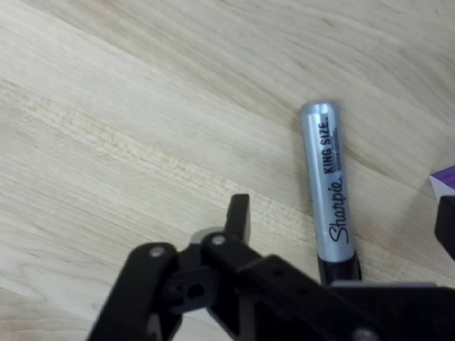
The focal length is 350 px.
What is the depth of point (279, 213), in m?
0.211
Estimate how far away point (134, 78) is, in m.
0.187
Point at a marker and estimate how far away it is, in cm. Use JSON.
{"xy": [320, 121], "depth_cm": 17.9}
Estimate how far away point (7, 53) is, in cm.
18.2
